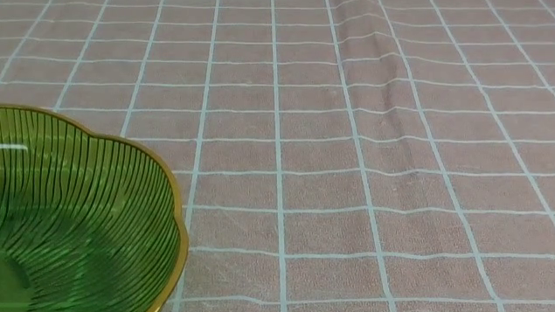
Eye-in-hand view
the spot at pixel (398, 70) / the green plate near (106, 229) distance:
25.1 cm
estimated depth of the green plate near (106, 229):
36.6 cm
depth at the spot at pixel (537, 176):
43.4 cm
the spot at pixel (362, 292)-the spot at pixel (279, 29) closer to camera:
the spot at pixel (362, 292)
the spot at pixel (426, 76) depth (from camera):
53.6 cm
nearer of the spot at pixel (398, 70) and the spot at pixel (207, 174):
the spot at pixel (207, 174)
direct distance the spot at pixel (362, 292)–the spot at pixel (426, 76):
23.3 cm
